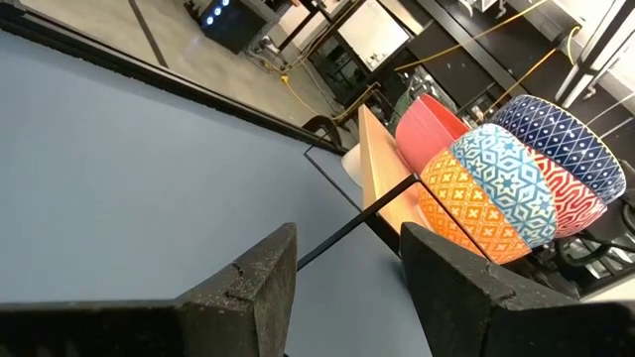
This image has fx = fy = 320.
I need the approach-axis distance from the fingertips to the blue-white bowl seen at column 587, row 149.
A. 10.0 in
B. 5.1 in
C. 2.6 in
B. 5.1 in
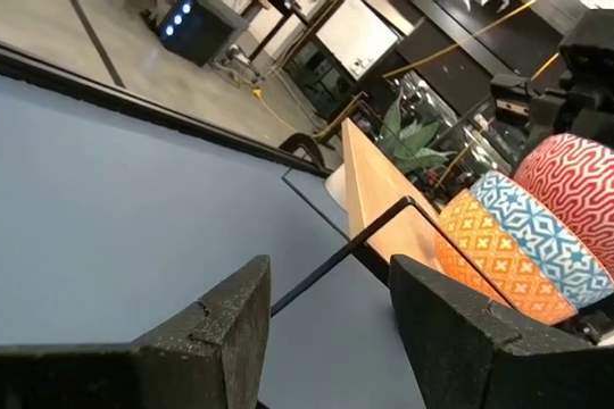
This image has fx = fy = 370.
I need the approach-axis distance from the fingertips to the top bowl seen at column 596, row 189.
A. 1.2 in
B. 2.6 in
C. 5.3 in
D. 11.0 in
C. 5.3 in
